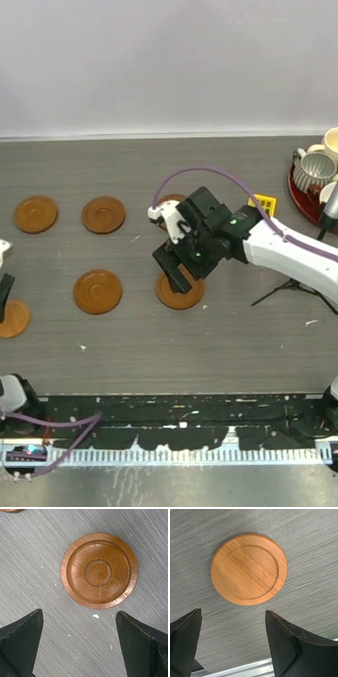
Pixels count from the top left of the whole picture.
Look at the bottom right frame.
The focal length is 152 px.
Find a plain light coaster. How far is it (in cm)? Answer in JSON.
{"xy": [249, 568], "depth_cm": 17.4}
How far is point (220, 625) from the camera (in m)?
0.231
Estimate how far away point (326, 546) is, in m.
0.167
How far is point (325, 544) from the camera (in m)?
0.167
